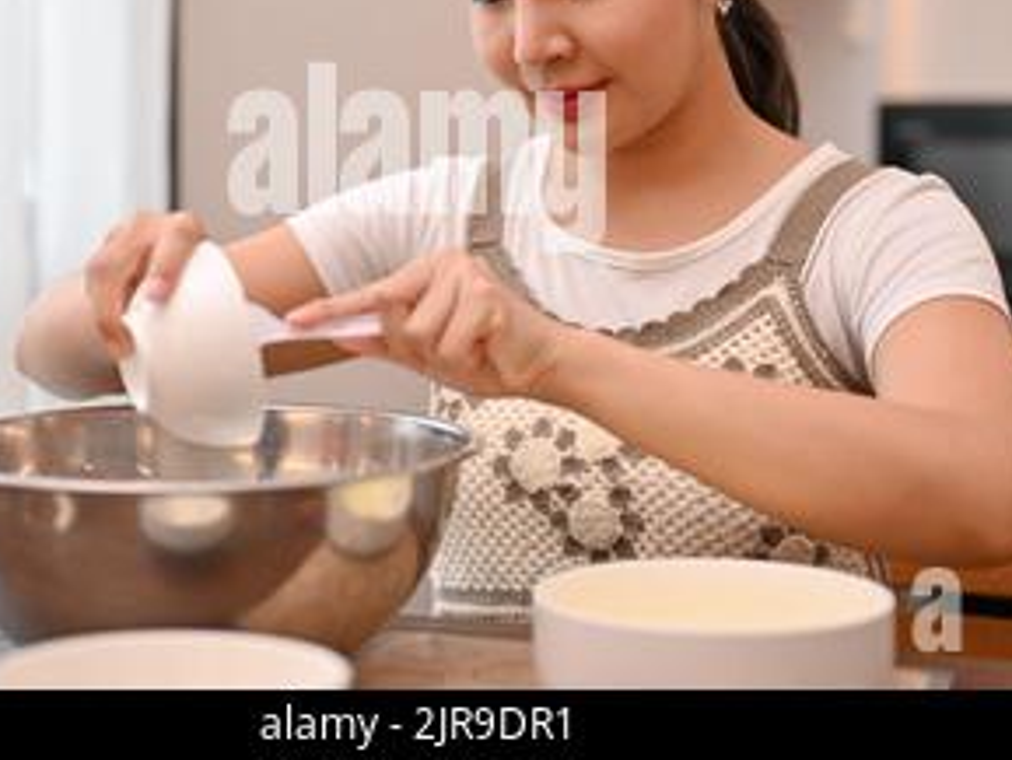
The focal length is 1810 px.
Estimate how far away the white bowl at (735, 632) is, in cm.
72.6
